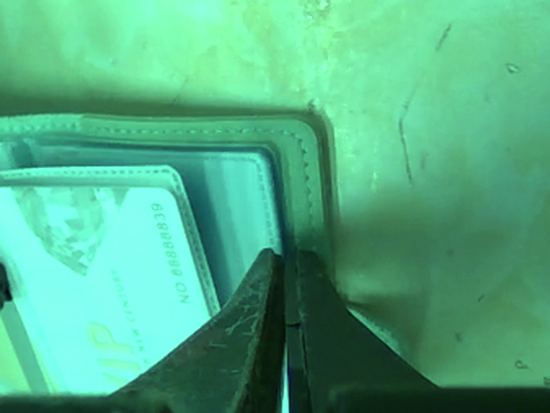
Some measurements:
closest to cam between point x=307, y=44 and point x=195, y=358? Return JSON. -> {"estimate": "point x=195, y=358"}
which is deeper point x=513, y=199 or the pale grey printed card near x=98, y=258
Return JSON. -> {"estimate": "pale grey printed card near x=98, y=258"}
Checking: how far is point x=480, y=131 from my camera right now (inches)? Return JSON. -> {"estimate_in": 4.8}
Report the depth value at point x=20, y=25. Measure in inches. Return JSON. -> {"estimate_in": 7.3}
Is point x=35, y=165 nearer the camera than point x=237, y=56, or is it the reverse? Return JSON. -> {"estimate": "point x=237, y=56"}
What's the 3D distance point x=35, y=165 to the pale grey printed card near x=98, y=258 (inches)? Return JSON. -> {"estimate_in": 1.1}
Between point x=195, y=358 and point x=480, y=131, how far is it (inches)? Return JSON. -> {"estimate_in": 2.5}
